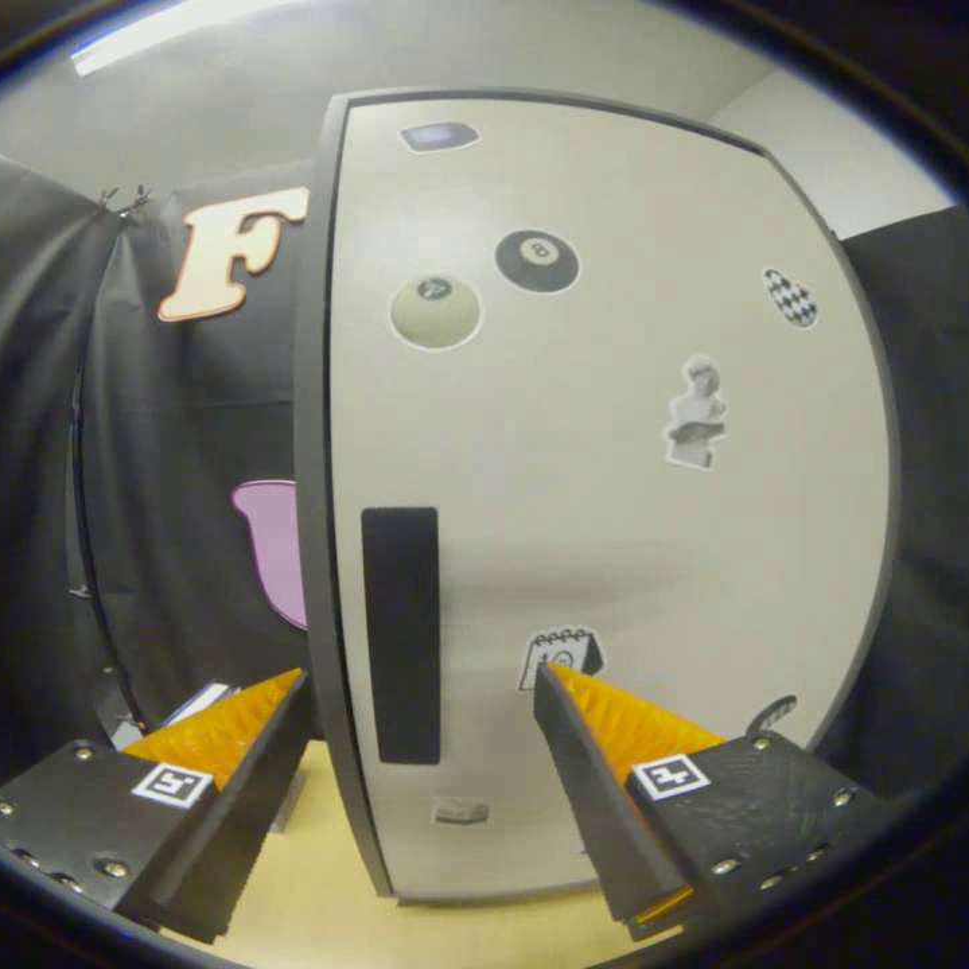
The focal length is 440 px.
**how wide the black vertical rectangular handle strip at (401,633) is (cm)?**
3.3 centimetres, roughly.

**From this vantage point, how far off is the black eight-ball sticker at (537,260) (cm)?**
Looks like 18.1 centimetres.

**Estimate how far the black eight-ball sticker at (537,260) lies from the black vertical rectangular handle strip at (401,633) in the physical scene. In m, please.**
~0.214 metres

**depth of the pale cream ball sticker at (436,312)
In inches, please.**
Its depth is about 7.4 inches.

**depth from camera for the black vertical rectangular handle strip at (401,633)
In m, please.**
I'd say 0.191 metres.

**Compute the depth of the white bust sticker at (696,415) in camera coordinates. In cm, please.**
Estimated at 18.1 centimetres.

